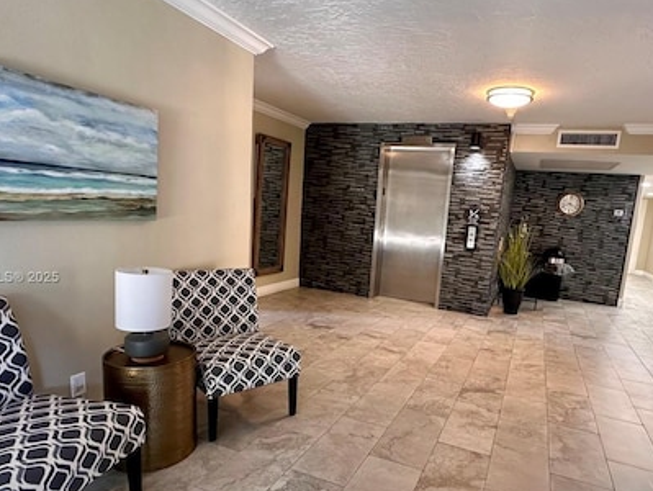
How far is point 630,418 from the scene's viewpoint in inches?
102

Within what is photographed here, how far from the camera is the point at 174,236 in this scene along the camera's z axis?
281 cm

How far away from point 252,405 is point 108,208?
4.84 ft

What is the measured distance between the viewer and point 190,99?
2.83 metres

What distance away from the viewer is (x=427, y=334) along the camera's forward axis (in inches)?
174

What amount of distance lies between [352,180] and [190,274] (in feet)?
12.1

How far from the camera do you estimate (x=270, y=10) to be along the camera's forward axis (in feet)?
8.98

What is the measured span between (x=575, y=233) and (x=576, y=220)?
0.23 metres

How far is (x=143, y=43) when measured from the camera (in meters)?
2.51

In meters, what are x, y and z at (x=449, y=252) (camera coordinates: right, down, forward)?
(1.73, 0.13, 5.52)

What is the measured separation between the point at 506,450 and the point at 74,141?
2.80 metres

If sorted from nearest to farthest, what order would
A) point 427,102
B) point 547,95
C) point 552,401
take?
point 552,401 < point 547,95 < point 427,102

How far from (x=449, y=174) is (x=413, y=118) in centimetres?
86

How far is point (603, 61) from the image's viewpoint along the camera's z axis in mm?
2829

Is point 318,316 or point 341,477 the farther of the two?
point 318,316

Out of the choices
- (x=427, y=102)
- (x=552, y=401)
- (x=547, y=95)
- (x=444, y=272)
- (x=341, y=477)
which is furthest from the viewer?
(x=444, y=272)

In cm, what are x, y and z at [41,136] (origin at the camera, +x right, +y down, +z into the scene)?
(-124, -46, 204)

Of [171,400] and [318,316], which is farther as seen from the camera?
[318,316]

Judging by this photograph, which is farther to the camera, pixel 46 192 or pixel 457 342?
pixel 457 342

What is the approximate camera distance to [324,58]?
3463 mm

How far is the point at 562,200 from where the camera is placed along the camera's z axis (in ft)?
22.3

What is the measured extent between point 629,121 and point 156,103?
471 cm

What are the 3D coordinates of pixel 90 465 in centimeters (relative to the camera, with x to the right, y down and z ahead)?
(-83, 80, 153)
